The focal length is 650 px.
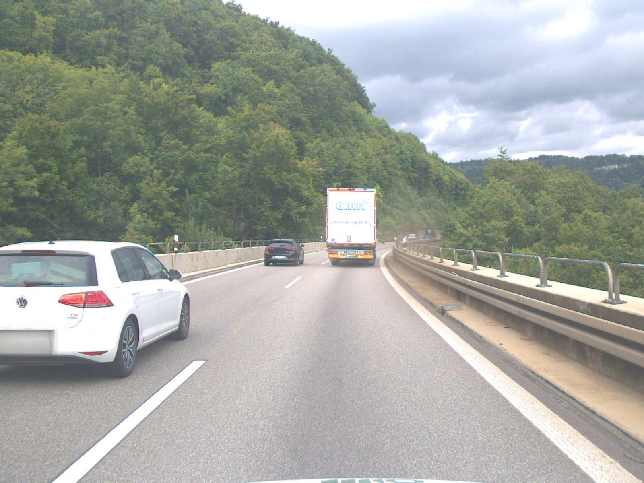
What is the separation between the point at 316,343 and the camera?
375 inches

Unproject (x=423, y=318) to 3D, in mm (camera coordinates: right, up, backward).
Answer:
(1982, -1430, -12615)

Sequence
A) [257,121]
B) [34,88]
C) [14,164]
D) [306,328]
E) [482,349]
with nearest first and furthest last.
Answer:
[482,349], [306,328], [14,164], [34,88], [257,121]

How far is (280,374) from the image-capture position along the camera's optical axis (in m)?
7.41

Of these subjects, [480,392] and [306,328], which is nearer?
[480,392]

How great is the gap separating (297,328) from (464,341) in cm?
285

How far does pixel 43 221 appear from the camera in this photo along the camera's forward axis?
5157 centimetres

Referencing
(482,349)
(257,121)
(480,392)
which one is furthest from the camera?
(257,121)

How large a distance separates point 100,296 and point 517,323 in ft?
21.1

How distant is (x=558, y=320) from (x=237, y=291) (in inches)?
471

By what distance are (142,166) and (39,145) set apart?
38.2 feet

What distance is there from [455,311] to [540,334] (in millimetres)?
3838

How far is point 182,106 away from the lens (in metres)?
67.3

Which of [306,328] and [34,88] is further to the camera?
[34,88]

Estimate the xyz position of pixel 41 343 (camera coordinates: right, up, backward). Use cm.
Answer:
(-233, -81, -546)

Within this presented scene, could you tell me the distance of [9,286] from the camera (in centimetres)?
567

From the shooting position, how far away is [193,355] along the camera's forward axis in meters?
8.47

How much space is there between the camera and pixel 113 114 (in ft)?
198

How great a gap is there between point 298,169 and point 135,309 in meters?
72.3

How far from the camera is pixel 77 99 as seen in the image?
64184 millimetres

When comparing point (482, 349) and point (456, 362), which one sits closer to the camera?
point (456, 362)

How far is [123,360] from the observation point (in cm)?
704

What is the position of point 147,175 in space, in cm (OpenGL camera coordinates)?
(-1709, 616, -6407)
